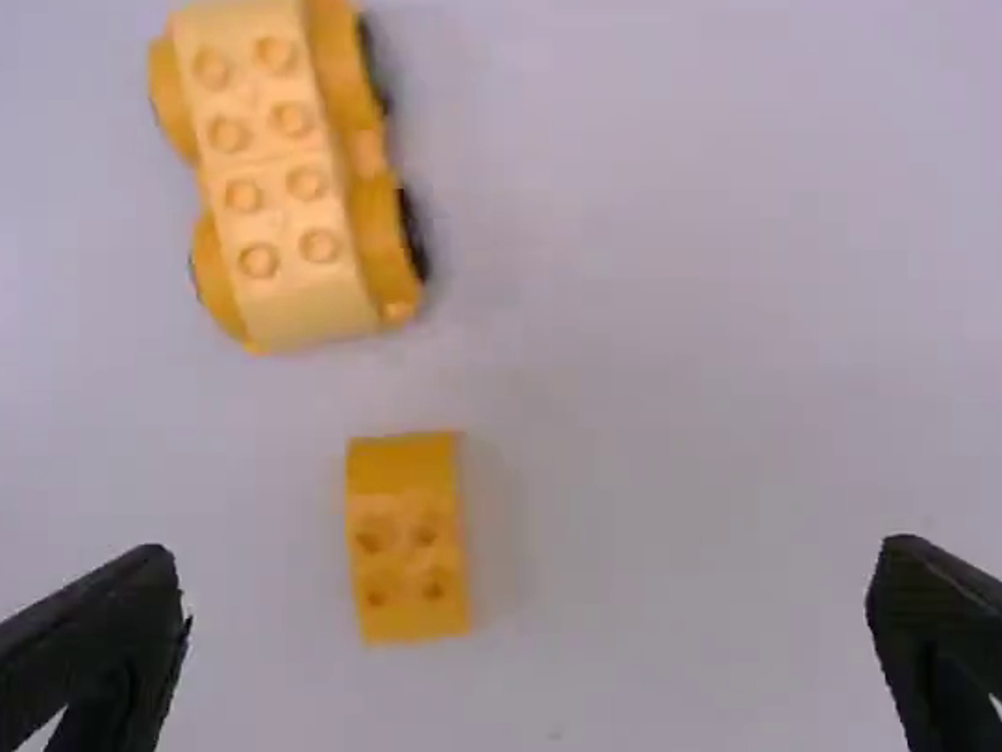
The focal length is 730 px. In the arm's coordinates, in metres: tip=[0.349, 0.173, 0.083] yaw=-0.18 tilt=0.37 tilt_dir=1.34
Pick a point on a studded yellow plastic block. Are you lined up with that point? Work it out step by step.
Studded yellow plastic block: pixel (400, 478)
Where the gripper would land: (524, 399)
Gap right in the image ≈ -0.033 m
Gap up in the image ≈ -0.017 m
Image right, in the arm's axes = (cos(yaw), sin(yaw)) = (cos(-0.18), sin(-0.18)) = (0.984, -0.179)
Image up, in the arm's axes = (-sin(yaw), cos(yaw)) = (0.179, 0.984)
Move = gap right × image right + gap up × image up = -0.033 × (0.984, -0.179) + (-0.017) × (0.179, 0.984) = (-0.036, -0.011) m
Target = tip + move = (0.349, 0.173) + (-0.036, -0.011) = (0.313, 0.162) m
Length of the move = √((-0.036)² + (-0.011)²) = 0.038 m
Lined up (within 0.02 m)? 0.038 ≥ 0.02, so no
